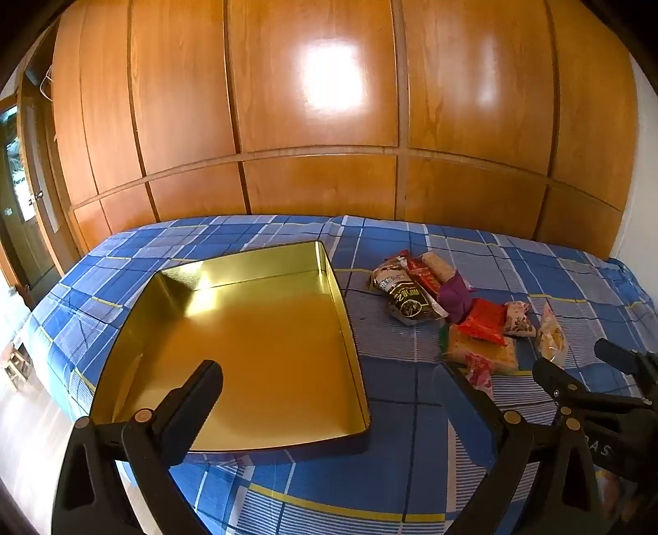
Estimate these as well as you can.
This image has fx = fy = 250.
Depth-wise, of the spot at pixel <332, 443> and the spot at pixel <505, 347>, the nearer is the spot at pixel <332, 443>.
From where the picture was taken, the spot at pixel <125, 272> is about 45 centimeters away.
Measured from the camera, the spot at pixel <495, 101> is 33 centimeters away.
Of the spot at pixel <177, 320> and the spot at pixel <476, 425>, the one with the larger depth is the spot at pixel <177, 320>.
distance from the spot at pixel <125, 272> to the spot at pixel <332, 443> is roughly 58 centimeters
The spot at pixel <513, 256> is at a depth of 41 centimeters.
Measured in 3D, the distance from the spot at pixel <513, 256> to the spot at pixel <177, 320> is 62 centimeters.
